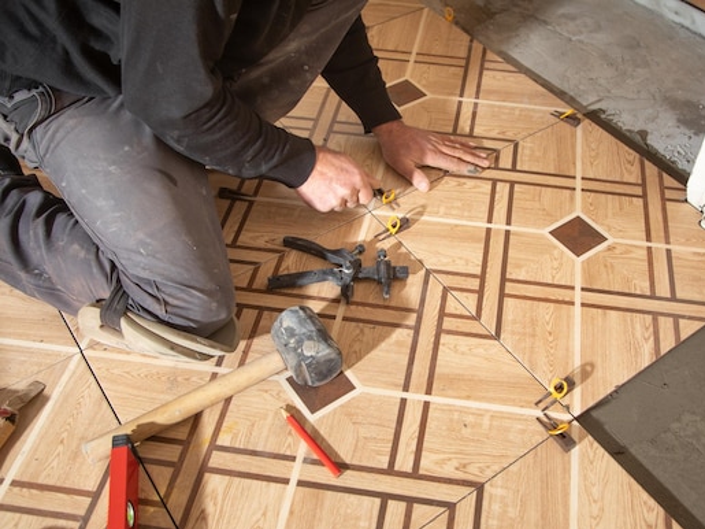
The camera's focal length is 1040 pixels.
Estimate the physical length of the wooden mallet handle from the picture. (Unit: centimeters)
29 centimetres end to end.

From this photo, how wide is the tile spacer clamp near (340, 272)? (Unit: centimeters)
About 8 centimetres.

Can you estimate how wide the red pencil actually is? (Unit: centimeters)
I'd put it at 1 centimetre.

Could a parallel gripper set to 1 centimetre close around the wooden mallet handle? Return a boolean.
false

